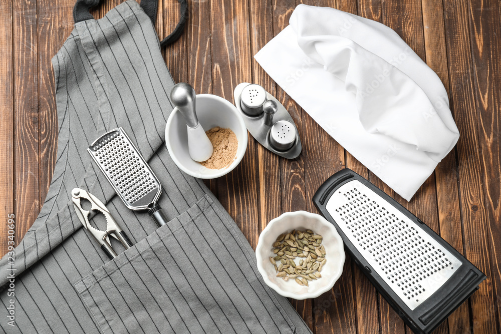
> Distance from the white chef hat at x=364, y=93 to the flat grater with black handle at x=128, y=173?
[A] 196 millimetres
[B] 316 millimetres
[B]
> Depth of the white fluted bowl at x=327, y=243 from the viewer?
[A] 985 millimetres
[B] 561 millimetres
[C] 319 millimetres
[B]
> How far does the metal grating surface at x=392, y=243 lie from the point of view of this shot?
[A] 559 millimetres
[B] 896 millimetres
[A]
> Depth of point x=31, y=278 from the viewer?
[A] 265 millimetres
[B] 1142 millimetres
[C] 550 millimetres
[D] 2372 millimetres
[C]
